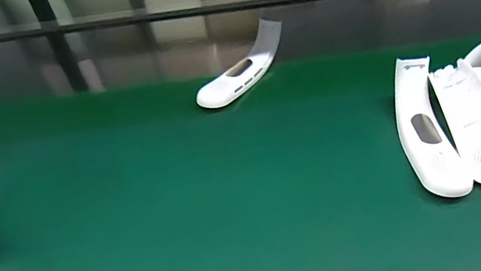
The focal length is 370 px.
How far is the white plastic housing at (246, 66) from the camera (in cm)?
59.3
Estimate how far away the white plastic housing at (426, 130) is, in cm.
44.5
